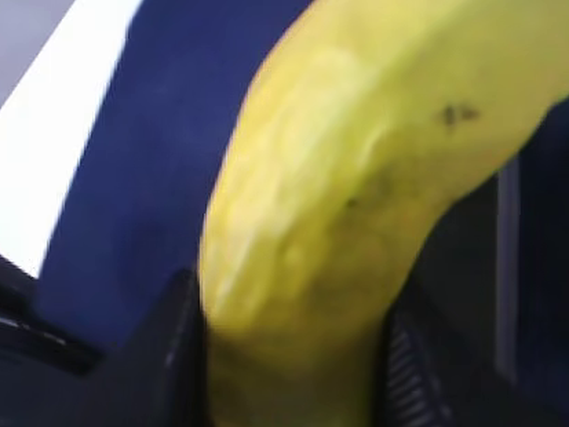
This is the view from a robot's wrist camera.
closest between the surface at [215, 53] and the surface at [331, 416]:
The surface at [331, 416].
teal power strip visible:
No.
depth of the surface at [329, 361]:
91 millimetres.
the banana at [405, 179] depth estimate:
81 millimetres.
